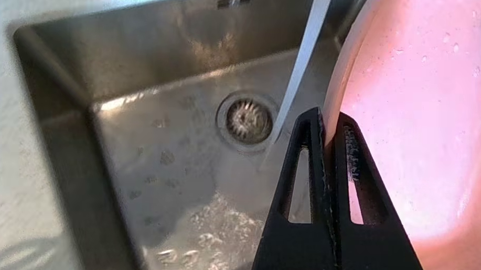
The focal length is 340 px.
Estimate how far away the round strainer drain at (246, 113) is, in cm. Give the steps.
Real size ≈ 11.1 cm
Opposite edges: (238, 149), (251, 92)
Size in the image = √((251 - 238)² + (149 - 92)²) = 58 px
Distance = focal length · real size / size in the image = 340 · 11.1 / 58 = 65.1 cm
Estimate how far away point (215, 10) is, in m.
0.475
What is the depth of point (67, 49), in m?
0.416
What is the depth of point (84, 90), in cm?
50.6
